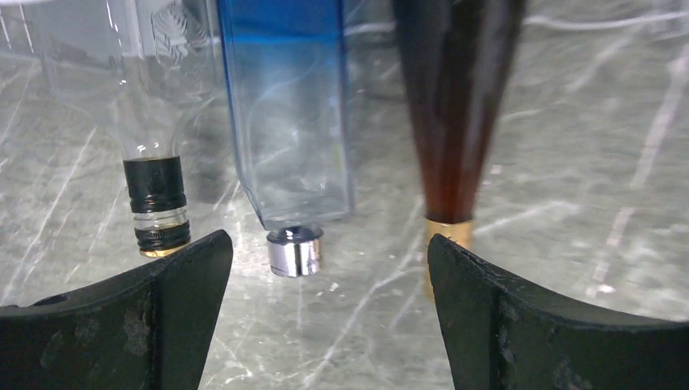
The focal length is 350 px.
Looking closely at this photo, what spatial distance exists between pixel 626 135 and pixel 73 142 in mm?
387

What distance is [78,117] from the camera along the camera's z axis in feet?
0.80

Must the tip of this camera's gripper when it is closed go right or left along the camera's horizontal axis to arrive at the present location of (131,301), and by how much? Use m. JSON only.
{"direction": "left", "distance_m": 0.042}

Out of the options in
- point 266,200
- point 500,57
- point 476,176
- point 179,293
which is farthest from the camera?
point 266,200

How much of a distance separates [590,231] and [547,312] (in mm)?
229

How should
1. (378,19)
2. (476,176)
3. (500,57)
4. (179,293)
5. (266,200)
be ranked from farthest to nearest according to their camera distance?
(266,200) → (378,19) → (476,176) → (500,57) → (179,293)

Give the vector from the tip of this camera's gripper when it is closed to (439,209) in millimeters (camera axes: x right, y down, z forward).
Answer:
(64, -10, 62)

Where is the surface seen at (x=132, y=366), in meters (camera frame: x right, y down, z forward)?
(-0.049, 0.039, 0.081)

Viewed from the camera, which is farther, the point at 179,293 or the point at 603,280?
the point at 603,280

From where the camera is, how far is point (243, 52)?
0.759ft

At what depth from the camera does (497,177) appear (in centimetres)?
24.6

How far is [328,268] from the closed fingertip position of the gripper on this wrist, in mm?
119

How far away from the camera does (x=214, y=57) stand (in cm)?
23.2

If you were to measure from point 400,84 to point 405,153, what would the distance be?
46 millimetres

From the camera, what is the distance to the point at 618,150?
0.24m

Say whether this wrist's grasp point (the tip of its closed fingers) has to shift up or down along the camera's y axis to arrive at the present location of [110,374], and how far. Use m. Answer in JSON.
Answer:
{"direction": "down", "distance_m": 0.020}

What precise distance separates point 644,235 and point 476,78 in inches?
7.44

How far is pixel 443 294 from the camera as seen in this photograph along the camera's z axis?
12.7 cm

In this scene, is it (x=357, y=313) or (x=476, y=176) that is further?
(x=357, y=313)

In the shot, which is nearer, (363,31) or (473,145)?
(473,145)

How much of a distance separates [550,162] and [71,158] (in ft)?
1.12

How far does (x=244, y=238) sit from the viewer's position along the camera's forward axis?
26.0cm

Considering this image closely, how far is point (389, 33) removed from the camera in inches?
8.95

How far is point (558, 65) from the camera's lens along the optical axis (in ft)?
0.75

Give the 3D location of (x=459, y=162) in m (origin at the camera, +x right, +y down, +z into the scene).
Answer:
(0.066, -0.020, 0.198)

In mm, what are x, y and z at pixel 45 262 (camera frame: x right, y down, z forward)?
(-231, 50, 268)

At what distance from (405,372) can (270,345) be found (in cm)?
11.0
